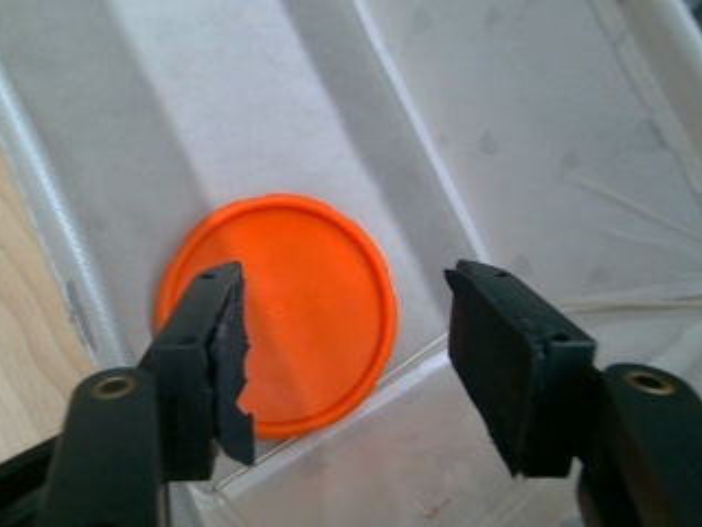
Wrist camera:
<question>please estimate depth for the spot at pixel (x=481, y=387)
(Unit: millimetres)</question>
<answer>92 mm.</answer>
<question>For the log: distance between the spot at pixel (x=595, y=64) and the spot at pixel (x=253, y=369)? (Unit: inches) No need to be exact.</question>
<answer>10 in.</answer>
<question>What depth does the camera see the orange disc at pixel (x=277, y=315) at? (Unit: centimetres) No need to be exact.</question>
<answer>31 cm.</answer>
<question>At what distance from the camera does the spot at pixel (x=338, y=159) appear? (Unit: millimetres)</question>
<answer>358 mm.</answer>
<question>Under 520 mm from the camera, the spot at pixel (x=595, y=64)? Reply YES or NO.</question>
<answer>YES.</answer>
